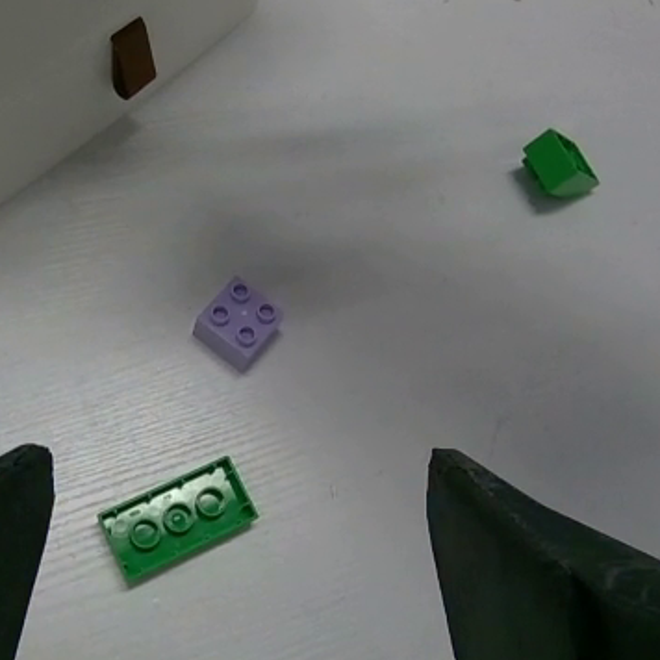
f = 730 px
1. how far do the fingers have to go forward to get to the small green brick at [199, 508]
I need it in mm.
about 78 mm
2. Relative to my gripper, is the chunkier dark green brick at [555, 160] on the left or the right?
right
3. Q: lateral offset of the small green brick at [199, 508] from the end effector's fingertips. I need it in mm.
left by 23 mm
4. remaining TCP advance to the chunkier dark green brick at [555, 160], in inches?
about 11.0 in
